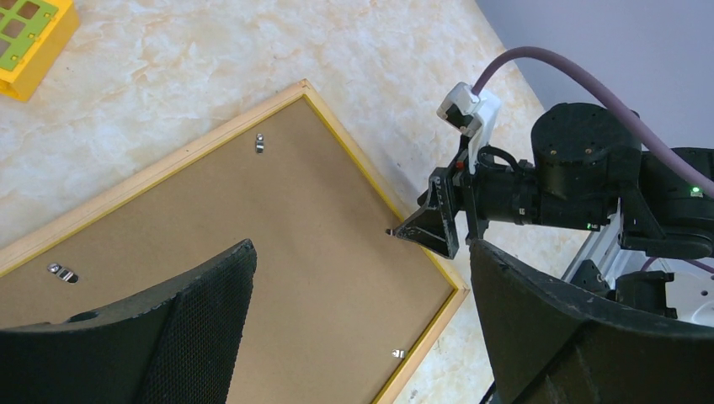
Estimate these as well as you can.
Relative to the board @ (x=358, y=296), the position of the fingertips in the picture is higher.
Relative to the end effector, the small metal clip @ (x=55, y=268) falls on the left.
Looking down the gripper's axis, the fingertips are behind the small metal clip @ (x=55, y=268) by 0.065 m.
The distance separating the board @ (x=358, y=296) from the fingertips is 0.272 m.
